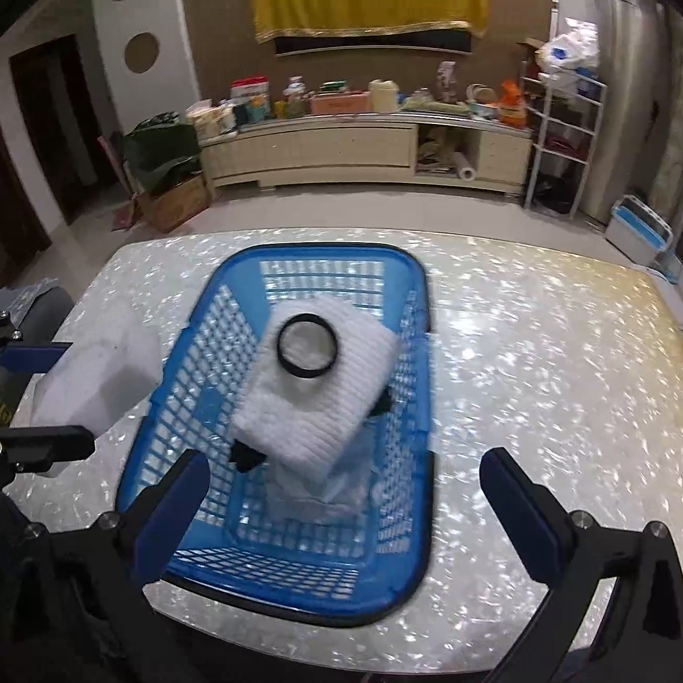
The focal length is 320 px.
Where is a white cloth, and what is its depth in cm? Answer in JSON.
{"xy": [295, 421], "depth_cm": 19.4}
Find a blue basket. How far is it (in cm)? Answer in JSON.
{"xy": [333, 563], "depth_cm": 21.9}
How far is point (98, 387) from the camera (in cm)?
8.6
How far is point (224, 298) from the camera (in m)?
0.230
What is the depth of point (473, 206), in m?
1.364
